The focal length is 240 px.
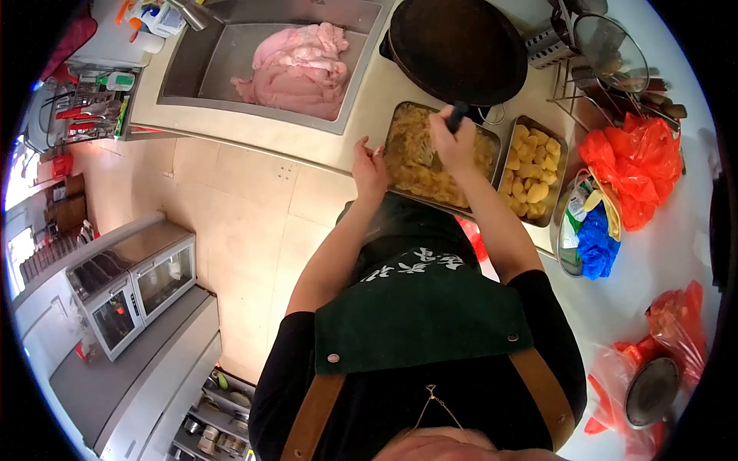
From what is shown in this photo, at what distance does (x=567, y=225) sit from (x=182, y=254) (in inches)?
84.10

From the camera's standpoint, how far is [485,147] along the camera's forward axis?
1.571 feet

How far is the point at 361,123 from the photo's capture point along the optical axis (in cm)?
48.7

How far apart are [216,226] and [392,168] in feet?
4.853

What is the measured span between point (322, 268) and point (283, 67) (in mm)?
596

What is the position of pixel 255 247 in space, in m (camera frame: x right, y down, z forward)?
(-0.758, 0.101, 1.487)

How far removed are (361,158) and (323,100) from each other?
0.303m

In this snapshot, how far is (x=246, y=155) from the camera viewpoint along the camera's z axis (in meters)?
1.257

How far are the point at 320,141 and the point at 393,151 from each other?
16.6 centimetres

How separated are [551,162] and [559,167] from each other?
0.114ft

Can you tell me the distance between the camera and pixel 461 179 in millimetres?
329

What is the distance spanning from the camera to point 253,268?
154.3 cm

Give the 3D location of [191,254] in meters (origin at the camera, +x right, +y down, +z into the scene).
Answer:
(-1.331, 0.162, 1.431)

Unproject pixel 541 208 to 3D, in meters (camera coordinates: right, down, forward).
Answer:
(0.468, -0.066, 0.505)

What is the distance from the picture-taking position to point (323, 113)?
1.984 feet

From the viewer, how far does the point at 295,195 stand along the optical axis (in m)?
1.355

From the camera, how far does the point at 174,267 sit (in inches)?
53.05

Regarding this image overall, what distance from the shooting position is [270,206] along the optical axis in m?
1.370
